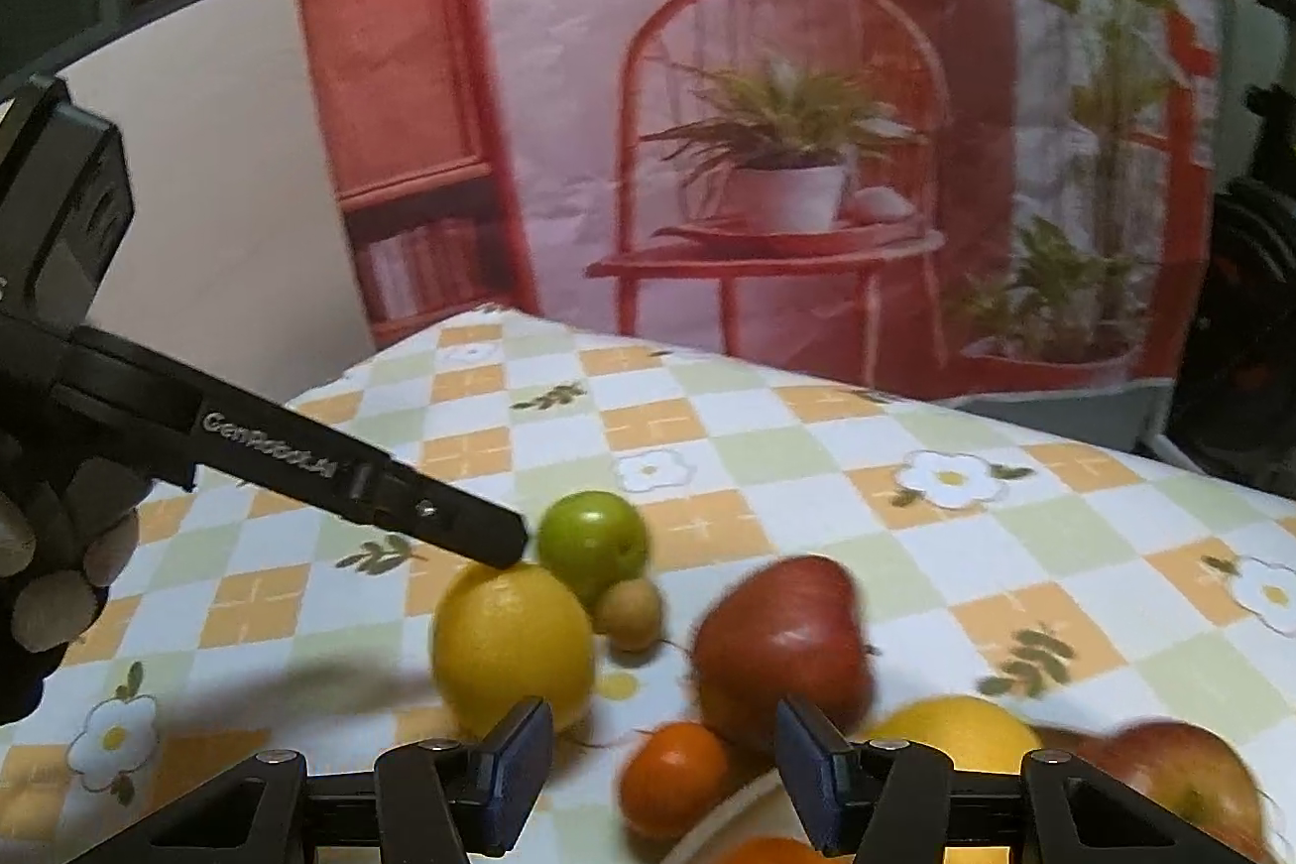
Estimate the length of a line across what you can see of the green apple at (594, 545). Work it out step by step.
Actual span ≈ 4.0 cm
Edge pixels: (561, 498), (620, 581)
Span in the image = sqrt((620 - 561)^2 + (581 - 498)^2) = 102 px
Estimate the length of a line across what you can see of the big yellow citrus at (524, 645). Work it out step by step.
Actual span ≈ 5.0 cm
Edge pixels: (432, 654), (593, 640)
Span in the image = sqrt((593 - 432)^2 + (654 - 640)^2) = 162 px
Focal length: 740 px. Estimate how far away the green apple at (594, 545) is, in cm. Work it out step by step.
Depth = focal length * actual span / span in the image = 740 * 4.0 / 102 = 29.0 cm
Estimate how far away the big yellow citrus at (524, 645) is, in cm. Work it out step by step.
Depth = focal length * actual span / span in the image = 740 * 5.0 / 162 = 22.8 cm
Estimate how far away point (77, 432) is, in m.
0.136
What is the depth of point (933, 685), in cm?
25.1
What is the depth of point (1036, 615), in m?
0.272
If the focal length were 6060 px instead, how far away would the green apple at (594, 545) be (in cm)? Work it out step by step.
Depth = focal length * actual span / span in the image = 6060 * 4.0 / 102 = 237.6 cm
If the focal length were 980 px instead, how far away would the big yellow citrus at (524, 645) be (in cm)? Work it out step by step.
Depth = focal length * actual span / span in the image = 980 * 5.0 / 162 = 30.2 cm
